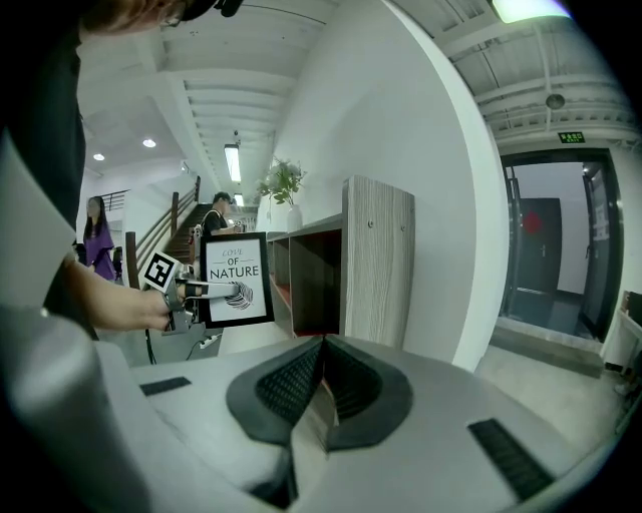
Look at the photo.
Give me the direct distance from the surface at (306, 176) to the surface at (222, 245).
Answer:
19.6 in
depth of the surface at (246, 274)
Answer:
12.2 in
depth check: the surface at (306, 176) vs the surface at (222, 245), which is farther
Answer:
the surface at (306, 176)
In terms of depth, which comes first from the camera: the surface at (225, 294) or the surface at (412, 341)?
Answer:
the surface at (412, 341)
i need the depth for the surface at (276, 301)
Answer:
39.1 in
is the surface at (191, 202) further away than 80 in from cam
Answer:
yes
